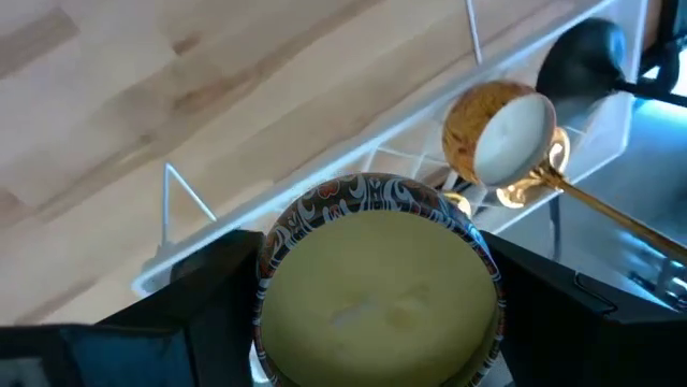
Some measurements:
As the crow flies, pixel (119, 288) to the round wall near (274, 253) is 13.9 inches.
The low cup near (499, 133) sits 8.0 inches from the camera.
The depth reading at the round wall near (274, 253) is 3.4 inches.
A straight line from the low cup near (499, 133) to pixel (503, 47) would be 9.3 inches long.
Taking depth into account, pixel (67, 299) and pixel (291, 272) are 14.6 inches apart.
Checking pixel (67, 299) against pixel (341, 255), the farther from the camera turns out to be pixel (67, 299).
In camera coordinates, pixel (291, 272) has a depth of 3.4 inches.
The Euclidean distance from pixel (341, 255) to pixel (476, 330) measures 1.5 inches.
